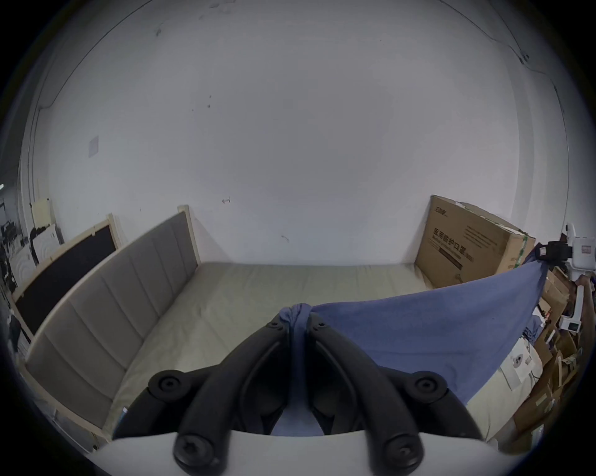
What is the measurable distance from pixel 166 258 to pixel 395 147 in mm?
1325

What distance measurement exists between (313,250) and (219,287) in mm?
573

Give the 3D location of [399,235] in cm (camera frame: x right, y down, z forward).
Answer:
(64.4, -2.4, 100.9)

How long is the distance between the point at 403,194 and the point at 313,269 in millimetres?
700

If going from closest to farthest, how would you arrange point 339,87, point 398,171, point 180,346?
1. point 180,346
2. point 339,87
3. point 398,171

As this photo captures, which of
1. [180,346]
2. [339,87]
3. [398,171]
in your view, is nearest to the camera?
[180,346]

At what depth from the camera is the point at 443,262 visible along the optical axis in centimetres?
79.0

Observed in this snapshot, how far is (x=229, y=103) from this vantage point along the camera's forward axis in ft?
2.285

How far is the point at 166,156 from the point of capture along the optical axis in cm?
78.0

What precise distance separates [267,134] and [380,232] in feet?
2.792

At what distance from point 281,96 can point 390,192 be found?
0.790m

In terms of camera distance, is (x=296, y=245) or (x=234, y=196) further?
(x=296, y=245)

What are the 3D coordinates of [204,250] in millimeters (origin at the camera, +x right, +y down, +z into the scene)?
(-613, 79, 1046)

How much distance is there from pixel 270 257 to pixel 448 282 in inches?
42.23

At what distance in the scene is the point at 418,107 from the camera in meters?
0.666

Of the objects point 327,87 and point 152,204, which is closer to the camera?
point 327,87

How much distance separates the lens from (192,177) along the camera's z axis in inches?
33.46

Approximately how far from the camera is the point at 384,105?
0.690 m

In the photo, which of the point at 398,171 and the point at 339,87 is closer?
the point at 339,87

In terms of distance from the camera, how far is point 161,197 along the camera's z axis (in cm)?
87.9

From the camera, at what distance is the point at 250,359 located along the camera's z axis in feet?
0.200

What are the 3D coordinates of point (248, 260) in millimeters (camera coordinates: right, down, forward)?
(-316, 135, 1078)

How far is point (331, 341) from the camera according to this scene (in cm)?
7.4
